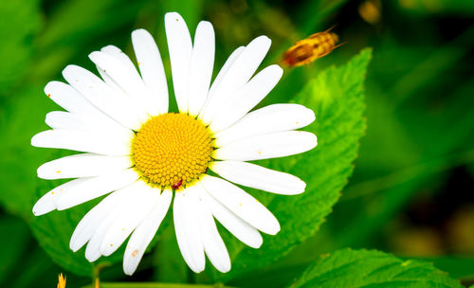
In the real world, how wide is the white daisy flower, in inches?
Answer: 2 inches
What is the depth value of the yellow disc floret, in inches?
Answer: 5 inches
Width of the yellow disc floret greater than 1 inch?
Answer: no
